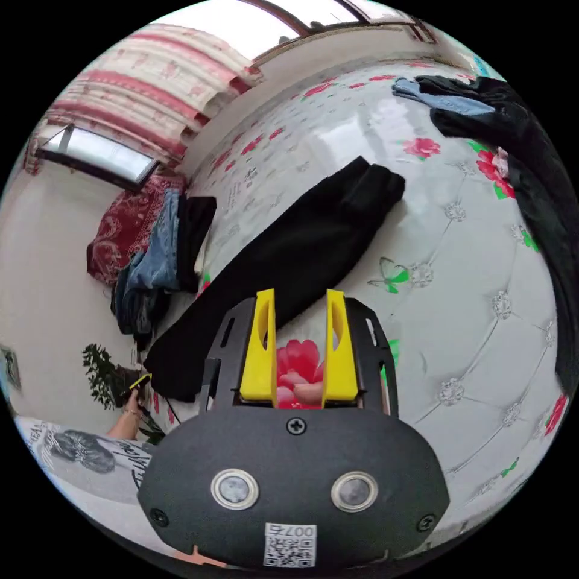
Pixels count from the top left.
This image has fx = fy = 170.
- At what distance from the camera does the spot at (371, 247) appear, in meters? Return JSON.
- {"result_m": 0.233}
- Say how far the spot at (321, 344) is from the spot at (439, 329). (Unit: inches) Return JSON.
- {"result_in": 6.5}
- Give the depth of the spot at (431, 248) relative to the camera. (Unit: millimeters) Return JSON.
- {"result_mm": 179}
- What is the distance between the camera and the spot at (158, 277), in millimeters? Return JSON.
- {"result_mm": 480}
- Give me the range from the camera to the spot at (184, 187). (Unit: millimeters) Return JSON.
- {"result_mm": 1269}
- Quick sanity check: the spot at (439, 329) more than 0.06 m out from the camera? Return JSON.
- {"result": true}
